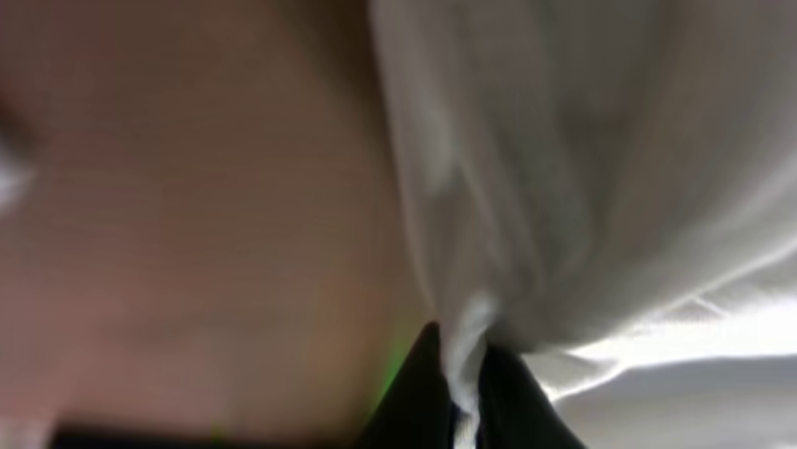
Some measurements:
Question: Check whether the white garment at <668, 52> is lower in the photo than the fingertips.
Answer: no

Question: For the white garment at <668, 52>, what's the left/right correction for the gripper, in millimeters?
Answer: right by 30

